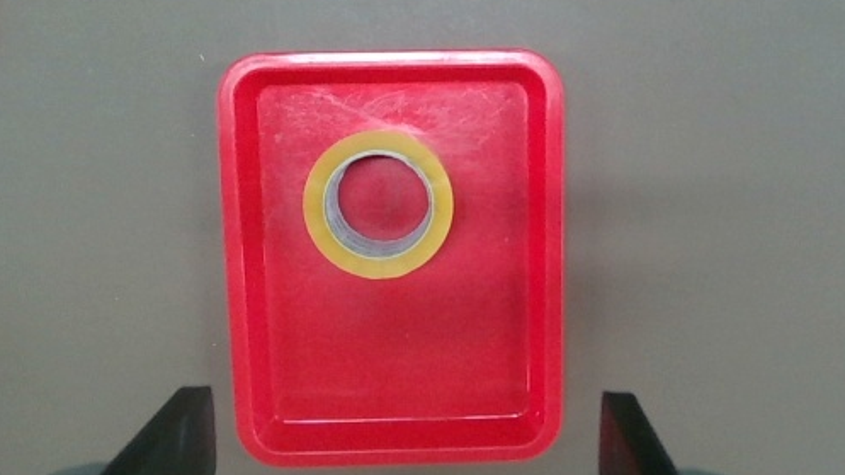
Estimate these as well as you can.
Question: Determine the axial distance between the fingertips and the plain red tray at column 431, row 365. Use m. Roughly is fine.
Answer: 0.38m

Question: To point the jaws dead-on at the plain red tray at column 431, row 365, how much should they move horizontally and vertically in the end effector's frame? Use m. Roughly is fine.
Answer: left by 0.01m, then down by 0.15m

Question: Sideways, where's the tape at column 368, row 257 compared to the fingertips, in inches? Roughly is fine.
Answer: left by 2in

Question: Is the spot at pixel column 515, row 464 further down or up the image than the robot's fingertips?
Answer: down

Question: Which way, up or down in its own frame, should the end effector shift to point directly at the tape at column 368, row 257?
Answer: down

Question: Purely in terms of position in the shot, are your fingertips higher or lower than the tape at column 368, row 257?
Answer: lower

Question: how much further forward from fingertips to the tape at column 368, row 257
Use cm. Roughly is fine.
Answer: 33cm

